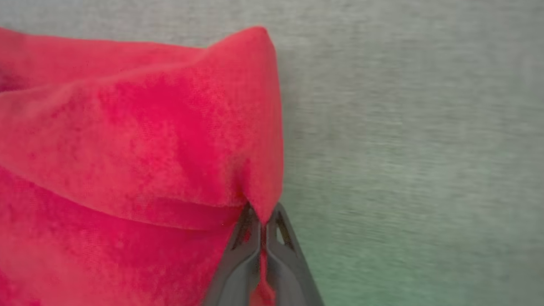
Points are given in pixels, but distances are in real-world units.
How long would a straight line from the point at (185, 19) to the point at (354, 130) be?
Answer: 10.8 centimeters
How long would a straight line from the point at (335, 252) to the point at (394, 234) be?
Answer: 2.7 centimeters
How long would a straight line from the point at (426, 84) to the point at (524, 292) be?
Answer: 9.6 centimeters
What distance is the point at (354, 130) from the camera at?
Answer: 12.9 centimeters
